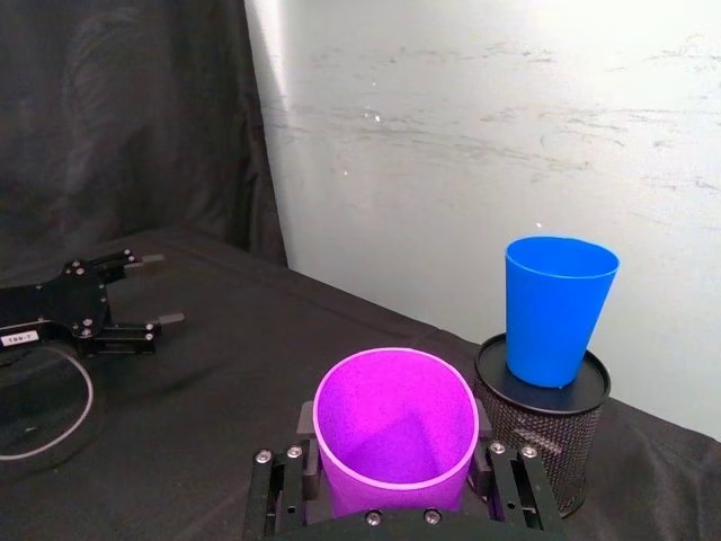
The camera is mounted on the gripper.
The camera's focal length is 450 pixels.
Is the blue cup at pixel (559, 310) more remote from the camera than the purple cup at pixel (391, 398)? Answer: Yep.
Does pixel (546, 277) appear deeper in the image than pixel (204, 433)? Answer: Nope.
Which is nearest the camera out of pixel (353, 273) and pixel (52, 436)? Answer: Pixel (52, 436).
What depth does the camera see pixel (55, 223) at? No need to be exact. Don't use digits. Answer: Seventy-five centimetres.
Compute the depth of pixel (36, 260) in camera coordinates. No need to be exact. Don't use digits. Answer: Seventy-five centimetres.
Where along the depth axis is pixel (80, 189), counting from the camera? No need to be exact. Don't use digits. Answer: Seventy-five centimetres.
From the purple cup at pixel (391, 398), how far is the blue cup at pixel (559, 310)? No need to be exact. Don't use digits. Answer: Thirteen centimetres.
